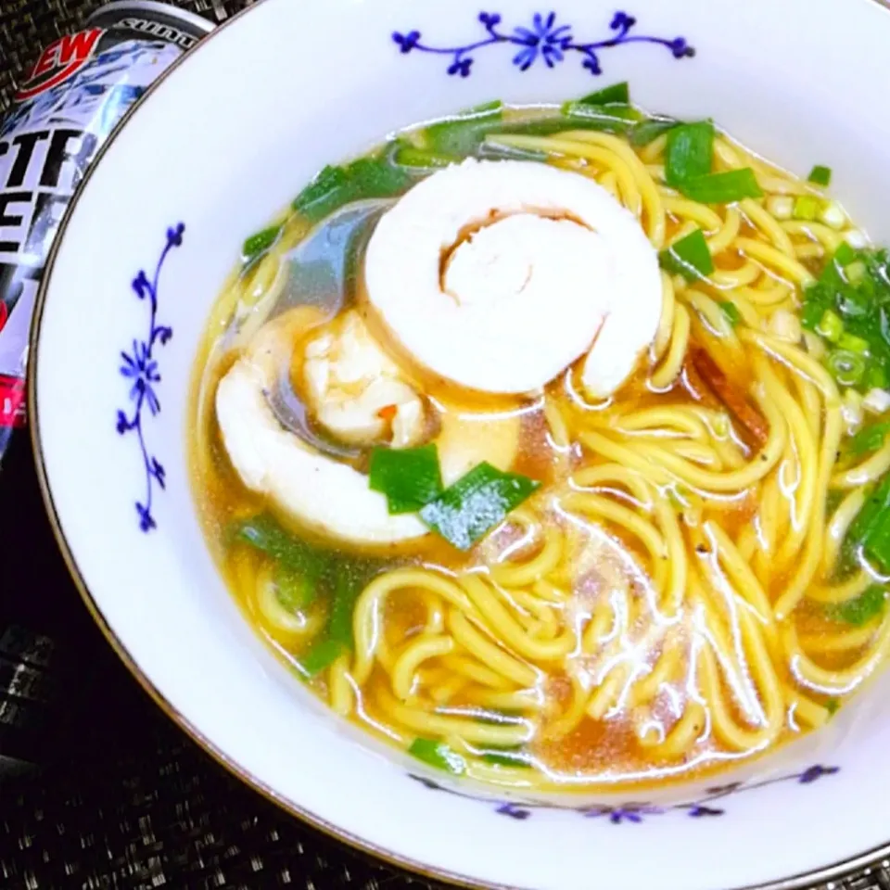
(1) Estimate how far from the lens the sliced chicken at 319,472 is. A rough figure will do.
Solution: 33 cm
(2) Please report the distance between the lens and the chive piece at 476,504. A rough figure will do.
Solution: 33 cm
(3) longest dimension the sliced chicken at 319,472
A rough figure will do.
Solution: 6 cm
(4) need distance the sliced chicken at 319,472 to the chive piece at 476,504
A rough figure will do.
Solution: 3 cm
